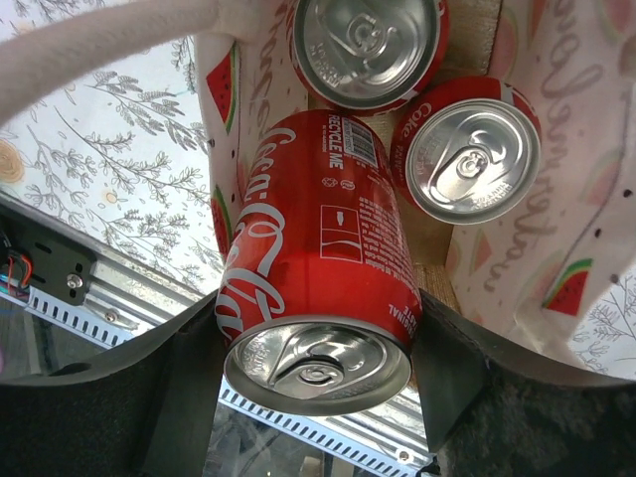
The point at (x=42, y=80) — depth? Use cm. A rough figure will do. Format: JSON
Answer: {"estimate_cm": 7}
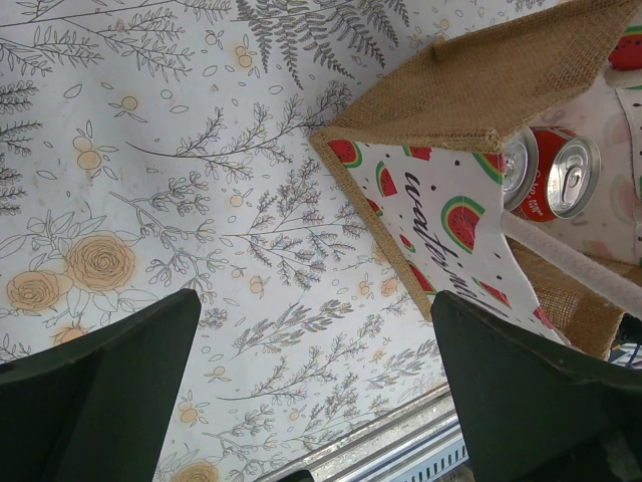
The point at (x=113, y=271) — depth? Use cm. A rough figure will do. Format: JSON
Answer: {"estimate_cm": 26}
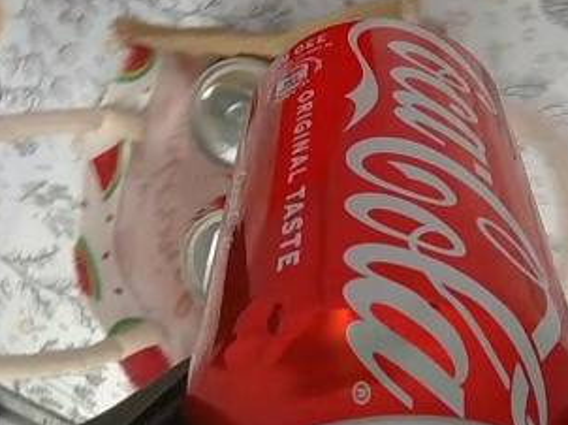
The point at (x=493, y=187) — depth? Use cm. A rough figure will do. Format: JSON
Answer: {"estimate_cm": 12}
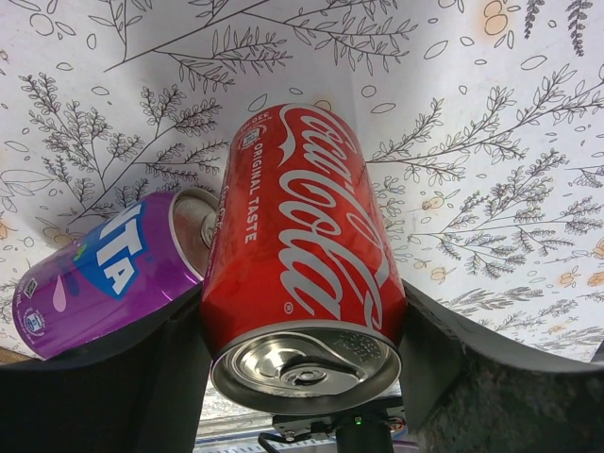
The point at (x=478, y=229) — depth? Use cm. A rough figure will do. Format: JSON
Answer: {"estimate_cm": 23}
